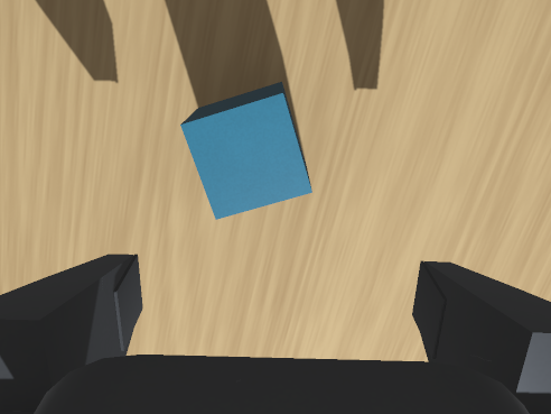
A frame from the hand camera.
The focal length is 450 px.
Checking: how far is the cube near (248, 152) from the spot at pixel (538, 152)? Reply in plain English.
In the real scene, the cube near (248, 152) and the spot at pixel (538, 152) are separated by 10.6 centimetres, point to point.

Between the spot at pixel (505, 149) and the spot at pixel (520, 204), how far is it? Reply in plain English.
The distance of the spot at pixel (520, 204) from the spot at pixel (505, 149) is about 2.3 centimetres.

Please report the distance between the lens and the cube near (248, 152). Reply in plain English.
In this image, the depth of the cube near (248, 152) is roughly 13.1 centimetres.

